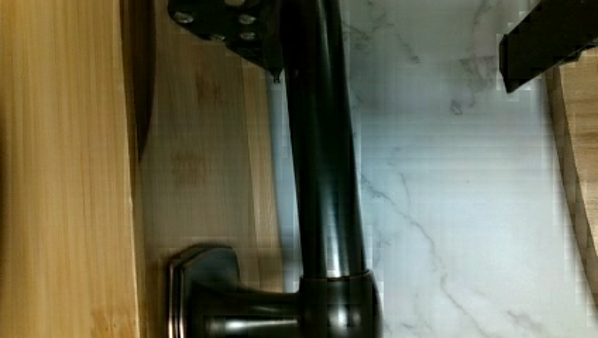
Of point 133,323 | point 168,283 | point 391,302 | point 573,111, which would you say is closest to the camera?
point 133,323

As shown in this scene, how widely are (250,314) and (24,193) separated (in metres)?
0.07

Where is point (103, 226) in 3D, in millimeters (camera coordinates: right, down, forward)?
(-52, 16, 113)

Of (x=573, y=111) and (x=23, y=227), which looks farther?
(x=573, y=111)

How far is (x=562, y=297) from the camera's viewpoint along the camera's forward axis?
20.4 centimetres

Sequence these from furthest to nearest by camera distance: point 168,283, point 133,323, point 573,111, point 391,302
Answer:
point 391,302
point 573,111
point 168,283
point 133,323

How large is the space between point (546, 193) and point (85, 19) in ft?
0.67

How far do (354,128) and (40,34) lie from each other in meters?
0.15

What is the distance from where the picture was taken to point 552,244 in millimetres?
206

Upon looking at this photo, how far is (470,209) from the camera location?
21.6 cm

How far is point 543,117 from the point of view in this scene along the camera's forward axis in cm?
21.0

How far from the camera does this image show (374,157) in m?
0.23

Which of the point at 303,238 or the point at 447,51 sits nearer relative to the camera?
the point at 303,238

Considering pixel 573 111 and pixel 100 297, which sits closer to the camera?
pixel 100 297

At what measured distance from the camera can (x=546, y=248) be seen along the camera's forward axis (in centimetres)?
20.7

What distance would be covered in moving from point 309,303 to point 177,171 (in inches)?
2.45

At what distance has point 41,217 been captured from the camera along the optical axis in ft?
0.39

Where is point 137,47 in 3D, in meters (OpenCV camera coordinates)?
(-0.047, -0.033, 0.123)

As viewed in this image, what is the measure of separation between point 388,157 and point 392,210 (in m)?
0.03

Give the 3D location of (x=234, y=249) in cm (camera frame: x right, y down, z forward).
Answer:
(-3.0, 3.6, 18.4)

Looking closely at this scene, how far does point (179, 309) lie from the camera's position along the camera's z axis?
0.13 metres

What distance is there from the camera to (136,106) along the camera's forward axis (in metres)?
0.12

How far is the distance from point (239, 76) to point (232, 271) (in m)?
0.10
